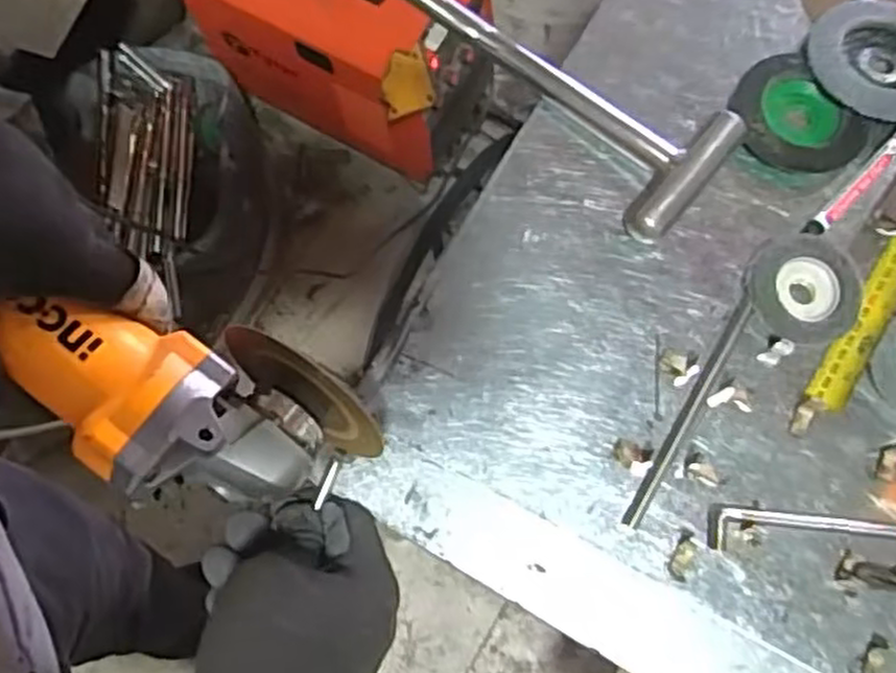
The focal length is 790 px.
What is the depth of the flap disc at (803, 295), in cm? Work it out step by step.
Edges: (745, 288), (861, 288)
Physical size: about 6.7 cm
Apparent size = 861 - 745 = 116 px
Depth = focal length * physical size / apparent size = 790 * 6.7 / 116 = 45.6 cm
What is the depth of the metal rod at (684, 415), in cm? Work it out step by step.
Edges: (748, 300), (627, 526)
Physical size: about 14.4 cm
Apparent size = sqrt((748 - 627)^2 + (526 - 300)^2) = 256 px
Depth = focal length * physical size / apparent size = 790 * 14.4 / 256 = 44.4 cm
